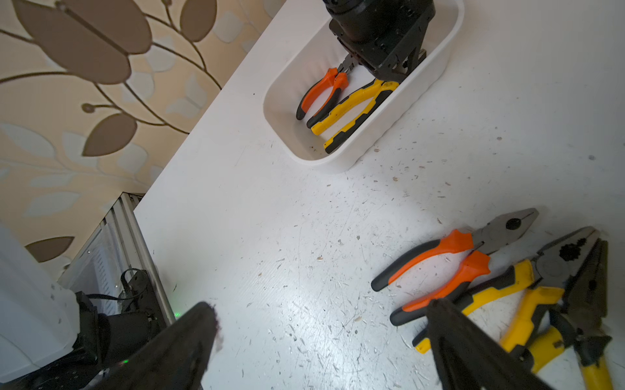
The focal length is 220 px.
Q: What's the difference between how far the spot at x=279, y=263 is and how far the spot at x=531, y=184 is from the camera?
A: 0.086 metres
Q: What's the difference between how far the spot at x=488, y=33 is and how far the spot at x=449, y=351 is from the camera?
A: 0.185 metres
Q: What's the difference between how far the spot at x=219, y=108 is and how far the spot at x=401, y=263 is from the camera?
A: 0.235 metres
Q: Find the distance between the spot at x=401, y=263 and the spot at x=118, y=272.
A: 0.531 metres
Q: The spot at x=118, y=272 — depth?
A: 0.433 metres
